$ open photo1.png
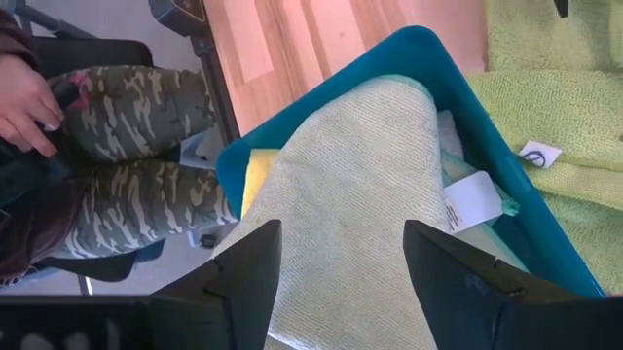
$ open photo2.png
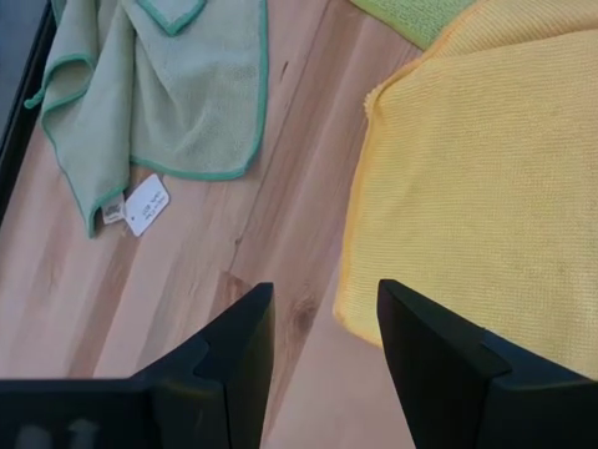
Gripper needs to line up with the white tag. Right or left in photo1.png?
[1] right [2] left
[1]

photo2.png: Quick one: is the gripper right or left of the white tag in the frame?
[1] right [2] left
[1]

